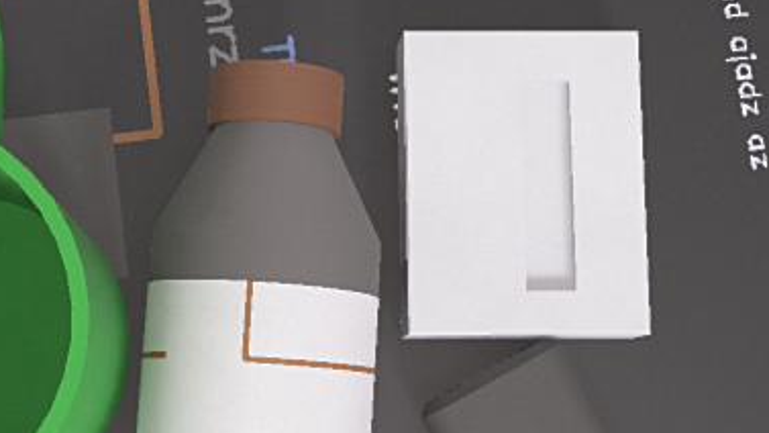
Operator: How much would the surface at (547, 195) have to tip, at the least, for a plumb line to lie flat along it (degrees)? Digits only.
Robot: 90
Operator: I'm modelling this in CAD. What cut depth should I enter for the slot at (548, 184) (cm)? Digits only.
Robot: 0.3
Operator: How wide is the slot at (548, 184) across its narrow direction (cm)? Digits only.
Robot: 1.1
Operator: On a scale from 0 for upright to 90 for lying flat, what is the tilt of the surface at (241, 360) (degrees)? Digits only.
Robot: 82
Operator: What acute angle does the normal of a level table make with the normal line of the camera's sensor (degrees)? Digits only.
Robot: 9
